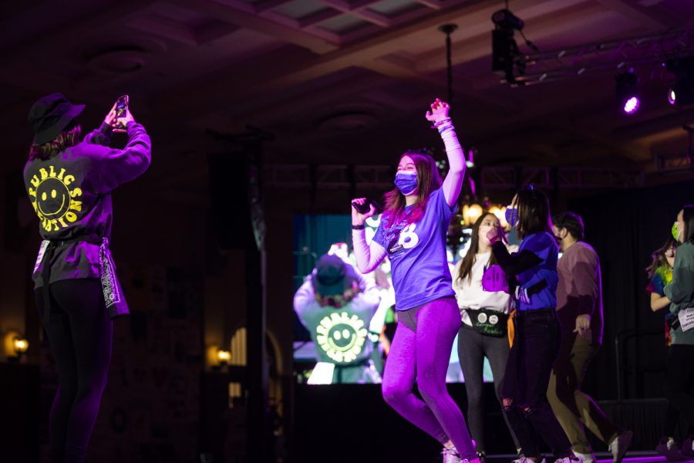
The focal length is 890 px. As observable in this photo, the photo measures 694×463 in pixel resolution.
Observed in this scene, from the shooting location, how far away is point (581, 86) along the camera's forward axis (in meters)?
10.3

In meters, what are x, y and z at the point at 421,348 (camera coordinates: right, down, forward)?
(0.31, 0.48, 3.65)

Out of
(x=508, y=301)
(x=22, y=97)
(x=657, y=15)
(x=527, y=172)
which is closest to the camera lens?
(x=508, y=301)

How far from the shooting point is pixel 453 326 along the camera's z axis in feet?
12.1

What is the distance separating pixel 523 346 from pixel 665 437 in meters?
1.90

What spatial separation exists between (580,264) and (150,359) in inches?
318

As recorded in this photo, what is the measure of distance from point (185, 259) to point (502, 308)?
1044cm

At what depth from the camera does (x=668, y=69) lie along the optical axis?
7.62m

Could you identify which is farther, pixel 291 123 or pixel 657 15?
pixel 291 123

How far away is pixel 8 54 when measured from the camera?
8852 mm

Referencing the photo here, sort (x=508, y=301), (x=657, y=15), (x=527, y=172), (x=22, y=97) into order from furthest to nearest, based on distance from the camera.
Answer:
(x=527, y=172) > (x=22, y=97) > (x=657, y=15) > (x=508, y=301)

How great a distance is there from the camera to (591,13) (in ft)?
27.9

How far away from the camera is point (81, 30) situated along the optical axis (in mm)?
8250

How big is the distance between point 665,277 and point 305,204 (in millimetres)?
10141

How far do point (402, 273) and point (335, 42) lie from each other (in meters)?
5.61

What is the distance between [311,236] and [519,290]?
771 cm

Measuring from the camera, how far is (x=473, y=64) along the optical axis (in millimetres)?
9906

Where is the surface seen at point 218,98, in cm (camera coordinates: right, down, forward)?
(-148, -154, 1023)

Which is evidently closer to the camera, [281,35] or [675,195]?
[281,35]

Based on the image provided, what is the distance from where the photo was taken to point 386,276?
35.2 feet

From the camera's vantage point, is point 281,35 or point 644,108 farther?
point 644,108

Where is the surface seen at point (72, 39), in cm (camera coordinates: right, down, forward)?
(-268, -187, 866)

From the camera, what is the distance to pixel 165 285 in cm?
1250
